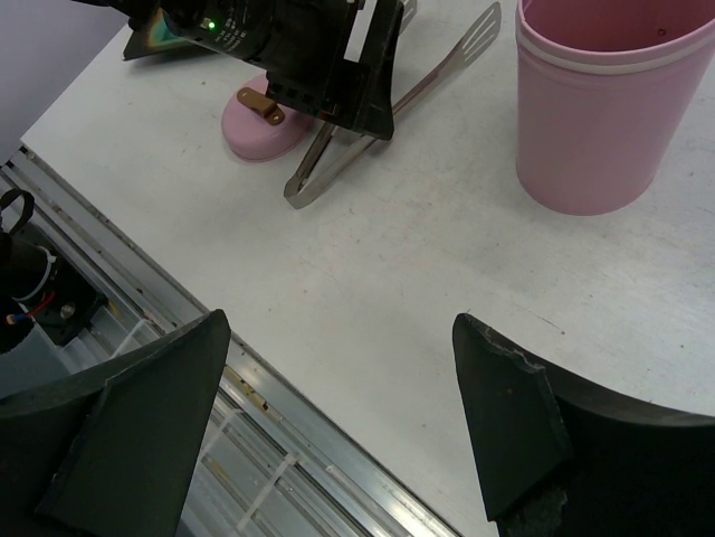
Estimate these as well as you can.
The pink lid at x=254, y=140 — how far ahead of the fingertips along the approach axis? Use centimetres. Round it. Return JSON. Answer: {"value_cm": 32}
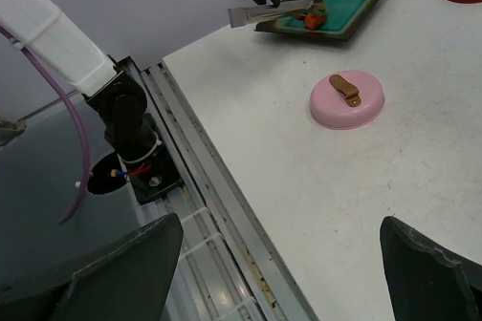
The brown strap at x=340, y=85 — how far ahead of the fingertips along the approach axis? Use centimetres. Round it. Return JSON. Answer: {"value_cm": 37}
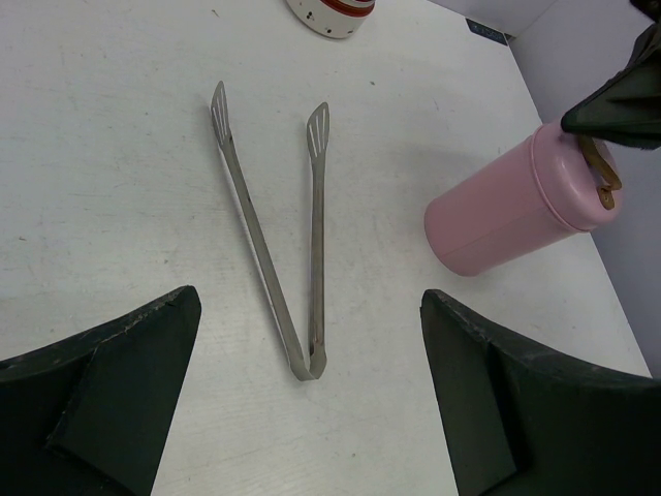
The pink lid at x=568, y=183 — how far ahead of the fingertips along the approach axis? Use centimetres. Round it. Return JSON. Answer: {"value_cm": 18}
